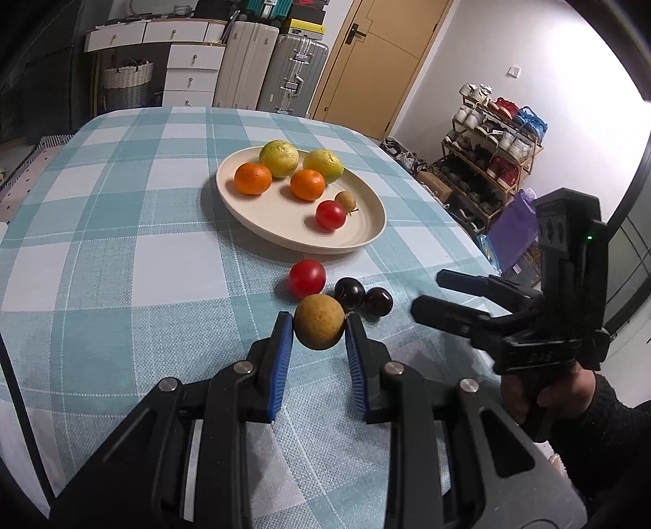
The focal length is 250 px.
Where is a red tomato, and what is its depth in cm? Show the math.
Location: (307, 278)
Opposite edges: (287, 285), (325, 271)
Apparent size = sqrt((325 - 287)^2 + (285 - 271)^2) = 40 px
Physical size: about 3.0 cm
Distance from the camera = focal length * physical size / apparent size = 250 * 3.0 / 40 = 18.8 cm
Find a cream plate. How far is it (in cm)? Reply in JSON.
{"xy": [366, 232], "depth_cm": 27.5}
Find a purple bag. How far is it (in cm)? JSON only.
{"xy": [512, 227], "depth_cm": 116.5}
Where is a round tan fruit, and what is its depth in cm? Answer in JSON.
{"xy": [320, 327], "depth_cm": 11.4}
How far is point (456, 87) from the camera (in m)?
1.666
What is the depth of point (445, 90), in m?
1.783
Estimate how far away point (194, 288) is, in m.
0.166
